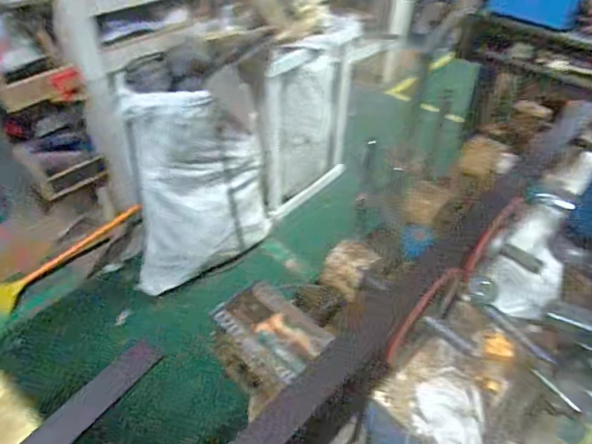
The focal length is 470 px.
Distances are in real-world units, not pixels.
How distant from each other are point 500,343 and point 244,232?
1254 mm

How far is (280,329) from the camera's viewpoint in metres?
0.756

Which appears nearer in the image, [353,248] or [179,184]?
[353,248]

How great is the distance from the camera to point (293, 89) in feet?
6.250

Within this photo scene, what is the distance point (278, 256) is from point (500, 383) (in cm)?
143.7

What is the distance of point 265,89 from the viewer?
5.748ft

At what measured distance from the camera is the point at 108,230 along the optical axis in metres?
1.946

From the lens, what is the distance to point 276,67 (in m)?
1.756

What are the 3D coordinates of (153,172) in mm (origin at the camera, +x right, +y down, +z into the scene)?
(-516, -177, 1683)

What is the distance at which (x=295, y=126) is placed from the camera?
204.0 centimetres

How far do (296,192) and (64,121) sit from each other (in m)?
1.052

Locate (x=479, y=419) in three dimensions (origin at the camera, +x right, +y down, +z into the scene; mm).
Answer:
(321, 346, 817)

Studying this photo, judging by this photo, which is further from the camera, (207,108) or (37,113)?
(37,113)

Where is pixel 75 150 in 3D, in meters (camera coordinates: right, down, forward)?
(-0.948, -0.310, 2.005)

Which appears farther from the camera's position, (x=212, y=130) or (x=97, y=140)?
(x=97, y=140)

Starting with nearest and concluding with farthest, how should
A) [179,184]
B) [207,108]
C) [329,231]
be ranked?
[207,108]
[179,184]
[329,231]

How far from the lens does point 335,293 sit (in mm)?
890

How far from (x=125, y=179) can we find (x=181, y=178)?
28.7 cm

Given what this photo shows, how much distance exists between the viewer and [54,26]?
164.5 centimetres

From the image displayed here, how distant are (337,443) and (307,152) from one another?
1.536 m

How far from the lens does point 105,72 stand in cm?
180.0

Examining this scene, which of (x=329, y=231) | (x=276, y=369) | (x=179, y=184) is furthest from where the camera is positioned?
(x=329, y=231)

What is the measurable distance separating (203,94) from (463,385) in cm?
112.6
